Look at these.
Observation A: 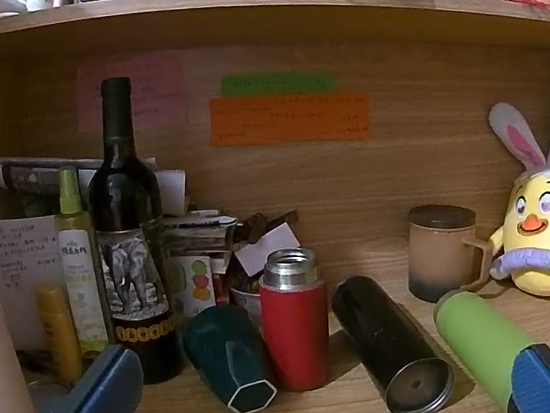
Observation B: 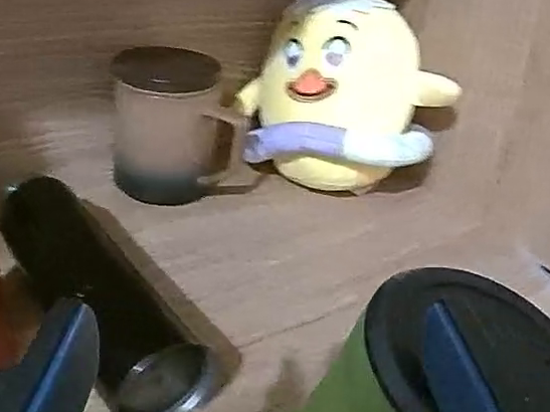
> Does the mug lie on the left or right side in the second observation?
left
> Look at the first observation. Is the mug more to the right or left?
right
